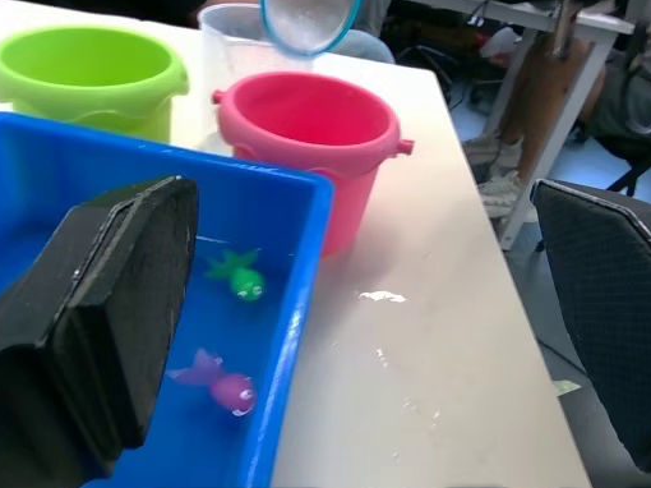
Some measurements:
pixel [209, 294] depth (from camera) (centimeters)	29.0
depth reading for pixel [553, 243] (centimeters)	9.2
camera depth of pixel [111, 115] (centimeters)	29.8
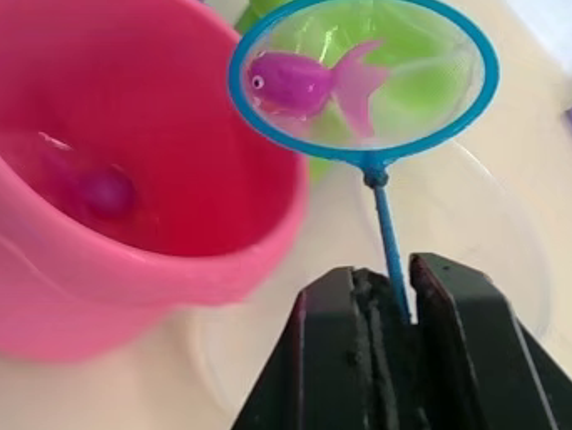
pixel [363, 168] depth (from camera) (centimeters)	17.5
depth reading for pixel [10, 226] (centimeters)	16.3
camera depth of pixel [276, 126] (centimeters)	18.2
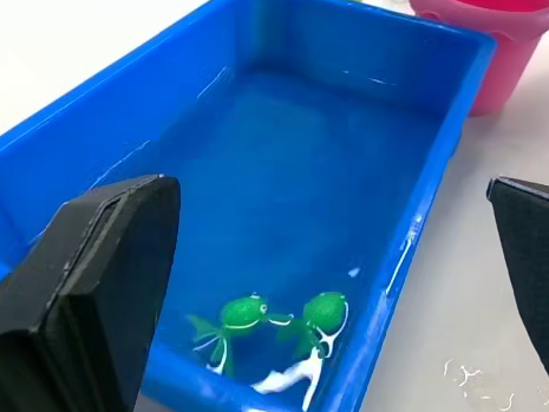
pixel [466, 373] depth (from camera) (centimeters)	21.9
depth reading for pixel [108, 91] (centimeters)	26.4
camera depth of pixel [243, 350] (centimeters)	21.3
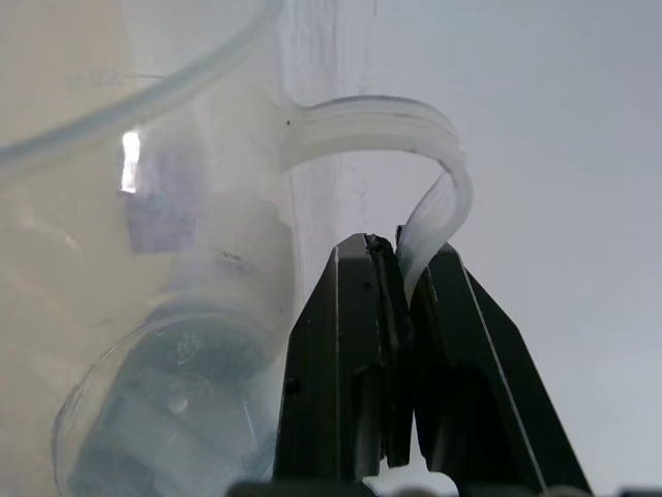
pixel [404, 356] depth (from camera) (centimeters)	6.2
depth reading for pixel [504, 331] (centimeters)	6.2
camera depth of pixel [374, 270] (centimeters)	7.1
